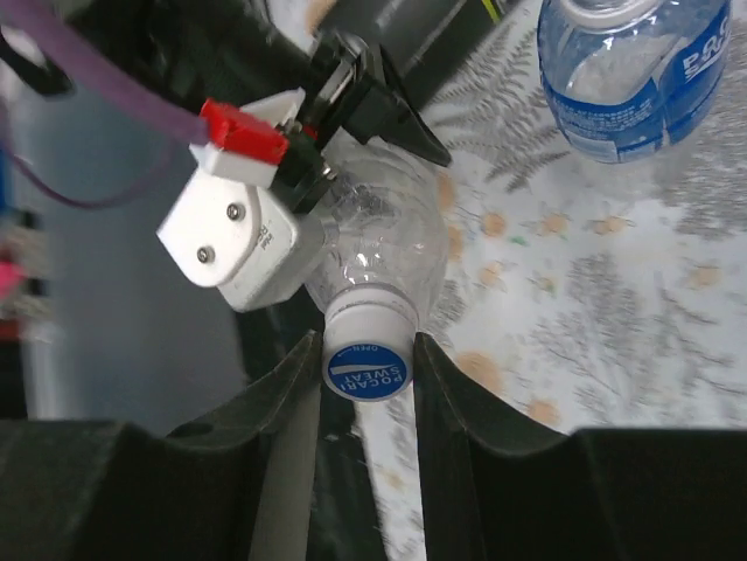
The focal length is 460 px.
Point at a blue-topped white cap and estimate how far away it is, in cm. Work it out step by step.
Position in the image: (371, 320)
Endpoints: (365, 401), (374, 285)
Size in the image = √((374 - 365)² + (401 - 285)²) = 116 px
Real size ≈ 3.6 cm
Distance = focal length · real size / size in the image = 460 · 3.6 / 116 = 14.3 cm
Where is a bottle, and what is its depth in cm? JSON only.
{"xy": [632, 69], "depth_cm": 14.9}
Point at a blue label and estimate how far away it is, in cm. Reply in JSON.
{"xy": [369, 373], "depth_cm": 13.4}
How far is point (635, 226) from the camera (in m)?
0.295
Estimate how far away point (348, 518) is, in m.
0.400
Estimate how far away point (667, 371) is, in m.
0.283
